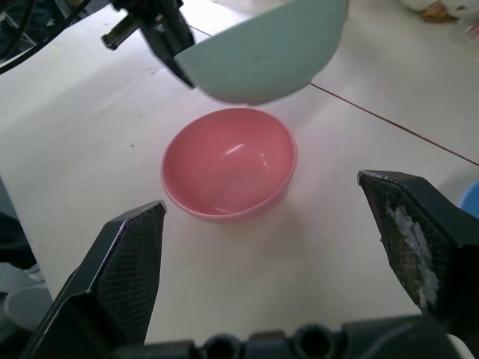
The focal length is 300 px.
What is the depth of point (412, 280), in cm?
7.3
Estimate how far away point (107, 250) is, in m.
0.067
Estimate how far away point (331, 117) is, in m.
0.367
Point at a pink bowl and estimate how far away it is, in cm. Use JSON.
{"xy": [229, 164], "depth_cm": 33.4}
